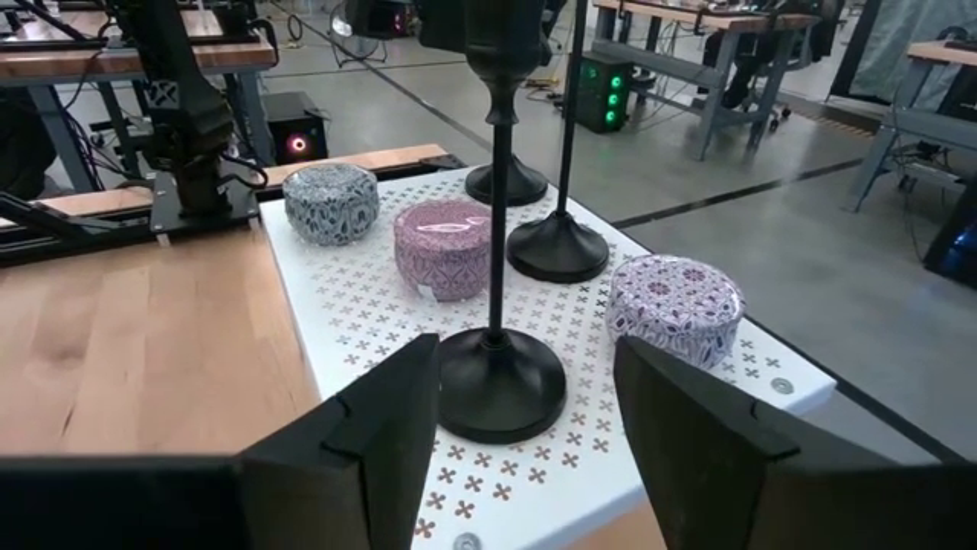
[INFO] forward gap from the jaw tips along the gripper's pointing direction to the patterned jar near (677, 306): 0.11m.
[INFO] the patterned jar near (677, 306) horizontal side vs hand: Right.
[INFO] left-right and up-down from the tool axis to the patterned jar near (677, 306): Right 0.07m; down 0.04m.
